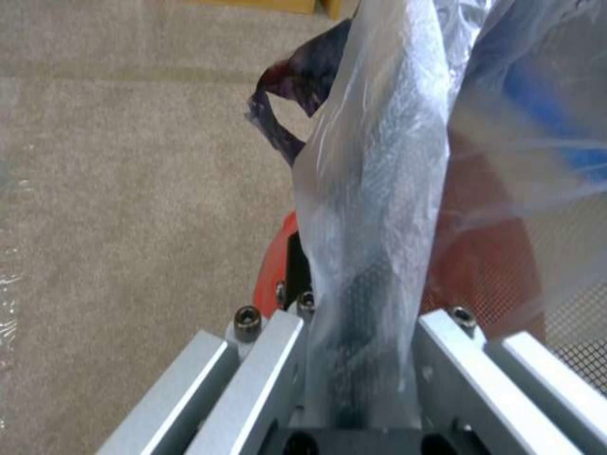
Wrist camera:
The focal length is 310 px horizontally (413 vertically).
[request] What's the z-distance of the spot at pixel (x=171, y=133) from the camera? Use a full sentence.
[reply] From the lens, the spot at pixel (x=171, y=133) is about 598 mm away.
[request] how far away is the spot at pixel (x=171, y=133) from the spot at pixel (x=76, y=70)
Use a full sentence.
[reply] The distance separating the spot at pixel (x=76, y=70) and the spot at pixel (x=171, y=133) is roughly 222 mm.
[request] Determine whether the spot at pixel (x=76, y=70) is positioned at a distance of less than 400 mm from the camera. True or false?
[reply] False
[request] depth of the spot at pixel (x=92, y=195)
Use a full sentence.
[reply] The distance from the camera to the spot at pixel (x=92, y=195) is 494 mm.
